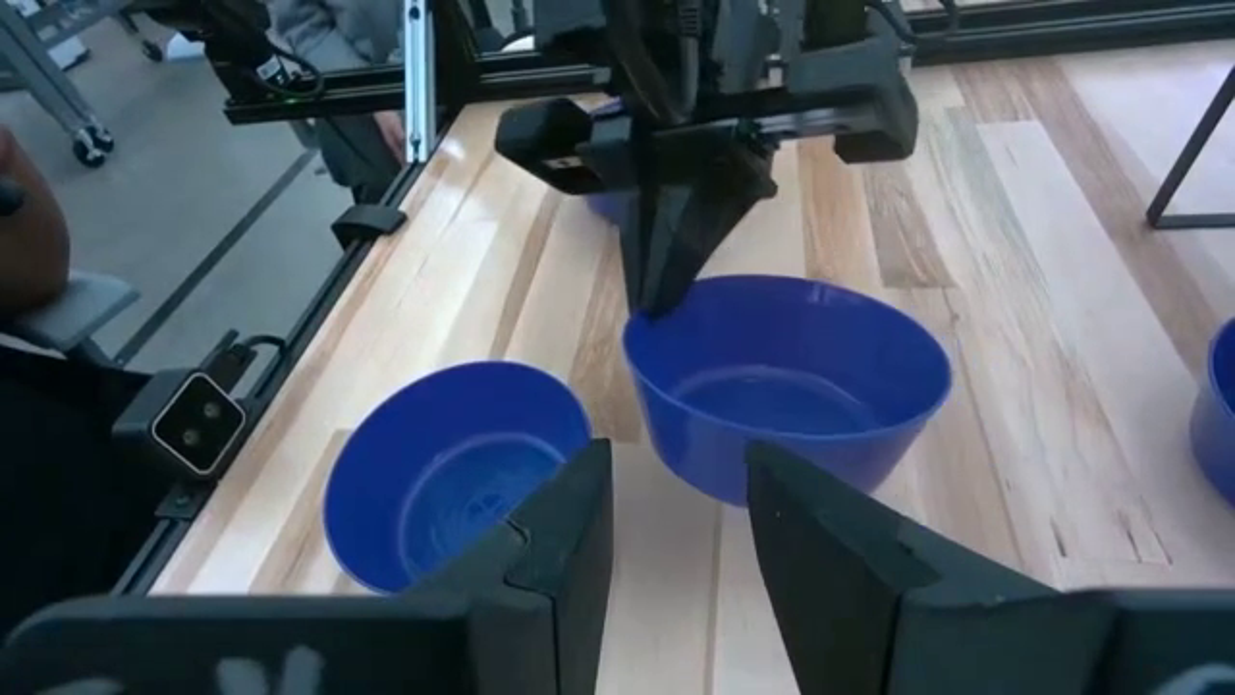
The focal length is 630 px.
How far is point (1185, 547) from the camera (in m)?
0.242
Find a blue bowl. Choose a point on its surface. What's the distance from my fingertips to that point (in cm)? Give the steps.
Where the fingertips would meet: at (680, 458), depth ≈ 10.9 cm
Blue bowl: at (473, 435), depth ≈ 32.6 cm
Forward = object depth - fingertip depth = 32.6 - 10.9 = 21.7 cm
Right of the fingertips ≈ -8.6 cm
Down from the fingertips ≈ 2.5 cm
Distance = √(forward² + right² + down²) = √(21.7² + (-8.6)² + 2.5²) = 23.5 cm
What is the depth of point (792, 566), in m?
0.084
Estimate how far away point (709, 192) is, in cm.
26.8
